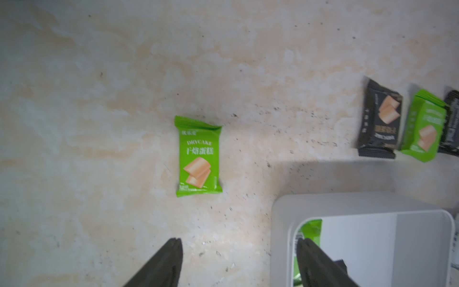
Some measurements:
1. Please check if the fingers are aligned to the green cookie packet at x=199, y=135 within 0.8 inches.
No.
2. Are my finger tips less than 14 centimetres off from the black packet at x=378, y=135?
No.
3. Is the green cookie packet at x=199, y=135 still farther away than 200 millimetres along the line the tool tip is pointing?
No.
